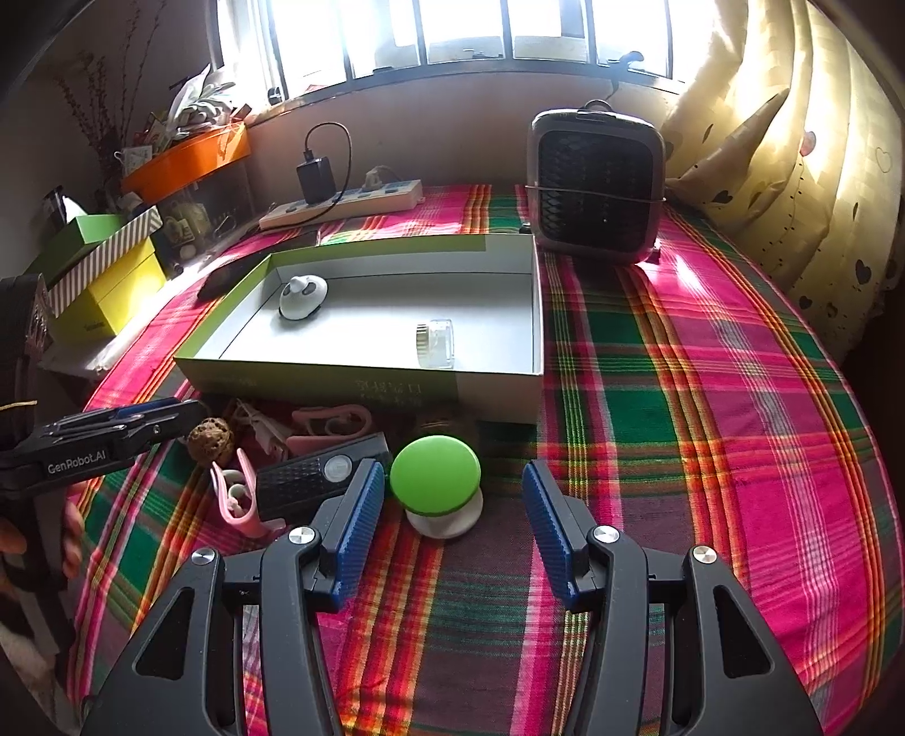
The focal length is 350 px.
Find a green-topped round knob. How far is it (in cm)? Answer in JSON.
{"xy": [436, 467], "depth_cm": 12.3}
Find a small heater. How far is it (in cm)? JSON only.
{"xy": [594, 187], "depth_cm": 22.7}
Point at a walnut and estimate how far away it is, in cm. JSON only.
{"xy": [211, 440], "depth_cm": 15.2}
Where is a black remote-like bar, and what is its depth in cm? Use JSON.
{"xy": [317, 476], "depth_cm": 13.4}
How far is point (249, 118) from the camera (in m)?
0.442
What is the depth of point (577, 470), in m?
0.147
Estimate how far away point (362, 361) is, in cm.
21.1
